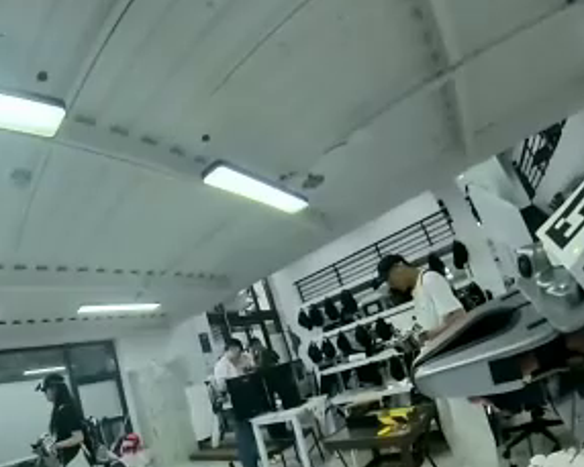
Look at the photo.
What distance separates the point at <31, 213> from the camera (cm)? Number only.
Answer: 199
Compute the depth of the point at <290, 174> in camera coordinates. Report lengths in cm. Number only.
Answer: 319
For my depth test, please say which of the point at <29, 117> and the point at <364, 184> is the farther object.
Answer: point at <364, 184>
